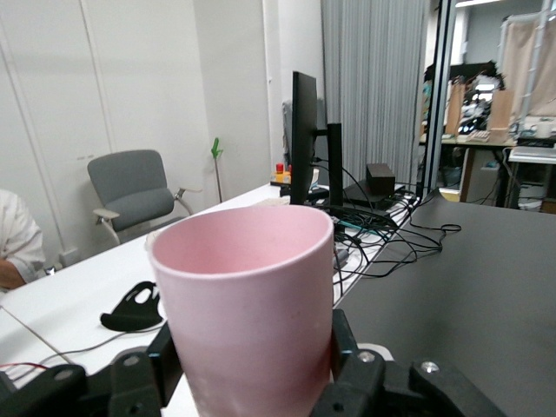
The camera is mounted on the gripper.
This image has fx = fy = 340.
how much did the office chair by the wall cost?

i can't tell what the chair cost from a photo.

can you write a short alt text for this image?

a pink cup held in a black gripper, with a white table, a monitor, tangled cables and a grey office chair behind it.

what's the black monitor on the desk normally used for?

showing a computer's display

Less than 0.2 ft from the camera: is that where the cup seen at (248, 304) is?

No

